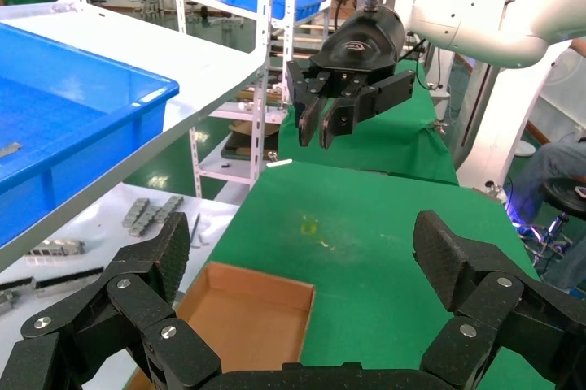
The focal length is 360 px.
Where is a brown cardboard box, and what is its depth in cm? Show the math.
Pixel: (245, 308)
Edge pixels: (179, 307), (303, 336)
Span in the image = sqrt((303 - 179)**2 + (336 - 307)**2) = 127 px
True span ~ 19.0 cm
Distance from the camera = focal length * true span / span in the image = 360 * 19.0 / 127 = 53.9 cm
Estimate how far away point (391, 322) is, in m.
0.564
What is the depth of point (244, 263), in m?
0.651
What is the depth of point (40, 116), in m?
0.426
